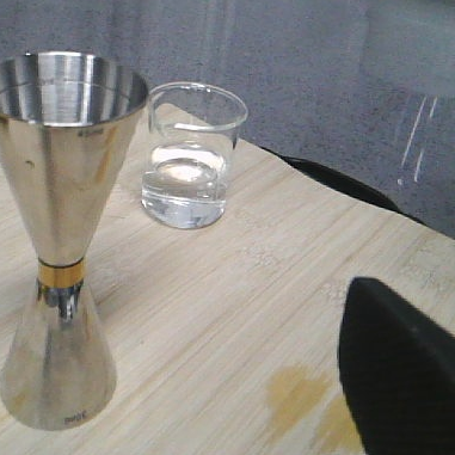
Report the jigger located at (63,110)'s offset above or below the gripper's aim line in the end effector's frame. Use centimeters. No need to be exact. 2 cm up.
how much further does the gripper need to advance to be level with the jigger
Use centimeters. No need to be exact. 7 cm.
From the wrist camera view, is the jigger on the gripper's left side? Yep.
